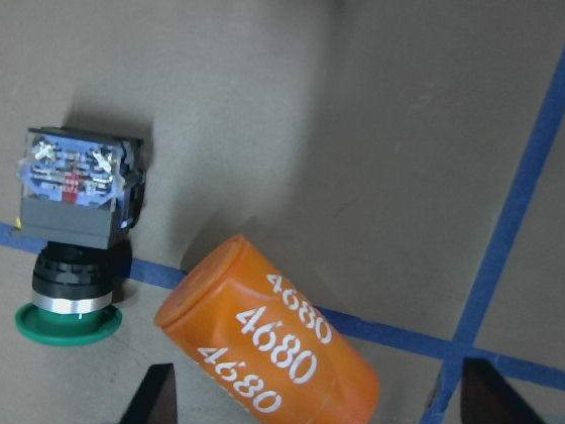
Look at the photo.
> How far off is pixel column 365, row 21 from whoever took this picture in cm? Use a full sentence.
Judging by eye, pixel column 365, row 21 is 18.0 centimetres from the camera.
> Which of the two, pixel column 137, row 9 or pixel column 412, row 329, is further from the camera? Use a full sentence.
Of pixel column 137, row 9 and pixel column 412, row 329, the camera is farther from pixel column 412, row 329.
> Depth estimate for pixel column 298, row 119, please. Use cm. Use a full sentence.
Along the camera's viewing axis, pixel column 298, row 119 is 18.8 centimetres out.
